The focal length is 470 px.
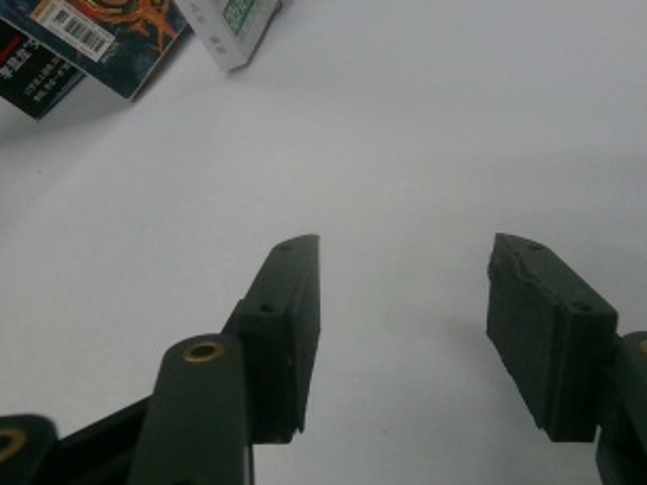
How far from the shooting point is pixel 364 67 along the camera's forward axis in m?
0.221

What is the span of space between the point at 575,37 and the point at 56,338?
25.0 centimetres

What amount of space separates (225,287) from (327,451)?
0.254 ft

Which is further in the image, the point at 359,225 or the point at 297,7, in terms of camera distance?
the point at 297,7

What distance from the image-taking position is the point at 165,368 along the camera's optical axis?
6.7cm

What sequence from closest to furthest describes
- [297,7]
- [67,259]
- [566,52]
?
[566,52] < [67,259] < [297,7]

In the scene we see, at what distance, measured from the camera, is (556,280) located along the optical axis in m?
0.076

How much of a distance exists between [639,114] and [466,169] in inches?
2.26

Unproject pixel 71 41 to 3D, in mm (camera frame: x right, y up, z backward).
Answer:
(-148, 119, -287)

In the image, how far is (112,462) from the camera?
0.064m

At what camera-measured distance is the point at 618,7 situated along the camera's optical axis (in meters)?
0.169

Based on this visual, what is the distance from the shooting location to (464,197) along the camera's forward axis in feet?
0.508

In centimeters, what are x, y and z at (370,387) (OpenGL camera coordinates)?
(1.4, -4.2, -13.5)

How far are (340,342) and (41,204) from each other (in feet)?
0.758

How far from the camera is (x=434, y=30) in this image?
21.1cm

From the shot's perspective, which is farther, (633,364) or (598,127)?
(598,127)

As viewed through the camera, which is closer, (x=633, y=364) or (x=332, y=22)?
(x=633, y=364)

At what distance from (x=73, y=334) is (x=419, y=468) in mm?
163

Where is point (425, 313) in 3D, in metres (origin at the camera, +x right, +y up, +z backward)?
(0.031, -0.021, -0.139)

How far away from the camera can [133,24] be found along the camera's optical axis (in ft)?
0.989

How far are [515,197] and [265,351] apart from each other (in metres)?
0.107

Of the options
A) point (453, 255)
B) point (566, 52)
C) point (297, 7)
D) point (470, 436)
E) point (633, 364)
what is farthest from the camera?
point (297, 7)

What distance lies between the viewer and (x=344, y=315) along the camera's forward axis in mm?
152
